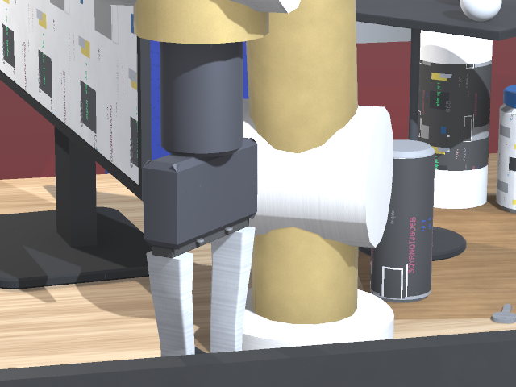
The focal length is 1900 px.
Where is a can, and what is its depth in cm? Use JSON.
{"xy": [406, 227], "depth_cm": 162.0}
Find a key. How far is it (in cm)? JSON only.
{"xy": [505, 315], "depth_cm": 159.7}
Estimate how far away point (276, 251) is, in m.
1.466
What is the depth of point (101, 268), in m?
1.701
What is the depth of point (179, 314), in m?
1.188
